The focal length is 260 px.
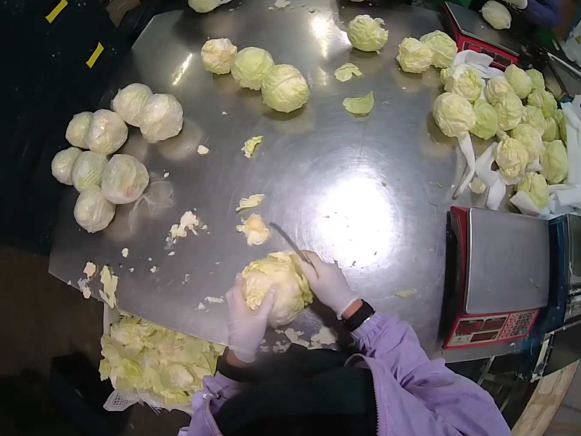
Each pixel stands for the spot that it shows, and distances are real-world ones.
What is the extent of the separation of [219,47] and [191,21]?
0.44 metres

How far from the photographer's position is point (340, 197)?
23.78 inches

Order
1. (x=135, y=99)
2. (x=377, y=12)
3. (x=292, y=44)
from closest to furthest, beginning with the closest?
(x=135, y=99) < (x=292, y=44) < (x=377, y=12)

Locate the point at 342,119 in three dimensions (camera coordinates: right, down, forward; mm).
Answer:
(140, -261, 659)

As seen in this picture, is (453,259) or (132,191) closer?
(453,259)

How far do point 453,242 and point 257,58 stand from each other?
2.230ft

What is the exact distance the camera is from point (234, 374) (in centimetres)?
37.2

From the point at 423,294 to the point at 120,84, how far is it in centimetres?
124.5

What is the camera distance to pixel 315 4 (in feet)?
2.65

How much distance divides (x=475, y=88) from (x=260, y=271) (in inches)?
29.87

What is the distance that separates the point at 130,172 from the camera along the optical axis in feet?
1.87

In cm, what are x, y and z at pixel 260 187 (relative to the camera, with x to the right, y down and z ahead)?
(-7.3, -7.5, 63.1)

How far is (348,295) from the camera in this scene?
439 mm

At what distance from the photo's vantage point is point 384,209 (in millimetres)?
588

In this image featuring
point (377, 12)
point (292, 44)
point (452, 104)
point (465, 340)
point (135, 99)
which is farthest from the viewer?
point (377, 12)

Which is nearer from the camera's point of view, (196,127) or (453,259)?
(453,259)

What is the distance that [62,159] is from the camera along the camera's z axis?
0.60 meters

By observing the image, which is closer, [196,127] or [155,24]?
[196,127]

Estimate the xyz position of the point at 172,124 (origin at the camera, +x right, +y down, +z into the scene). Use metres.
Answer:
(-0.325, -0.255, 0.640)

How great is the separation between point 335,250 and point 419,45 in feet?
2.14

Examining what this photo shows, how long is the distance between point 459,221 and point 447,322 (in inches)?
8.84

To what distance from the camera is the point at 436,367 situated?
31.6cm

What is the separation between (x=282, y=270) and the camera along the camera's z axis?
47.5 cm
